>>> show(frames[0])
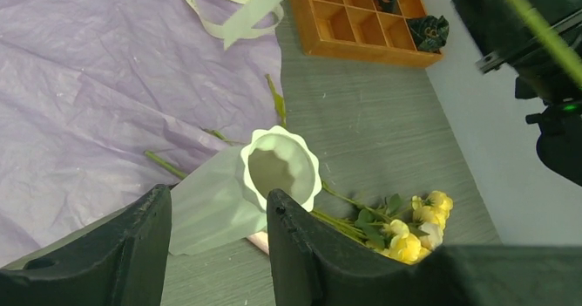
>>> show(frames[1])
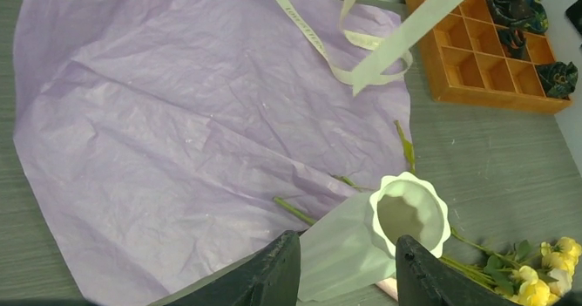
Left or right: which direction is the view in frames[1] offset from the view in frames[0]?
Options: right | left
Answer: left
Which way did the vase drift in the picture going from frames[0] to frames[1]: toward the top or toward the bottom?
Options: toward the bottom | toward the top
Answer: toward the bottom
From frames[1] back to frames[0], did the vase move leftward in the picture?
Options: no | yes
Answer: yes
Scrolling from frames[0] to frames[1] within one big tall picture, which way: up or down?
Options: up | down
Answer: up
